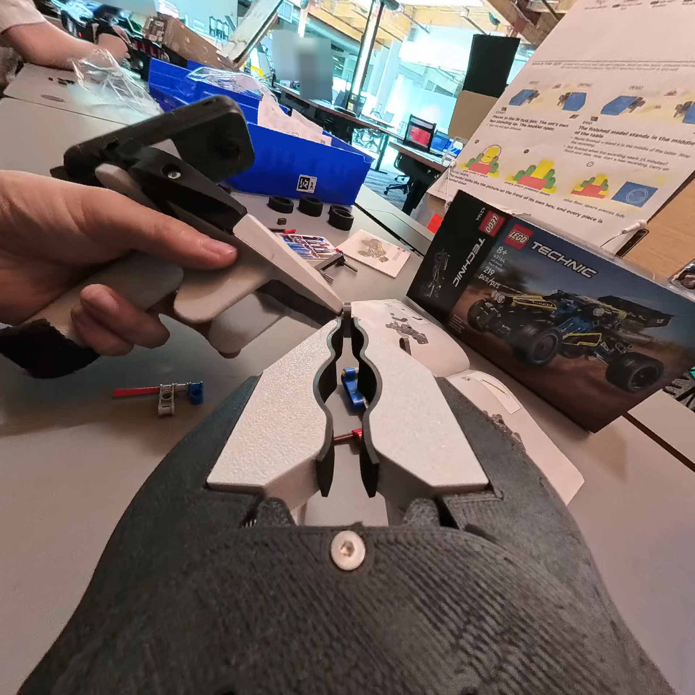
Guess how far the spot at (279, 215) is from the lens. Report lengths in inches. Round it.

19

What distance separates the spot at (88, 103) from the camera, in inches? Round it.

25

If I'm looking through this camera, how far away is the spot at (427, 175), in inches? Round it.

83

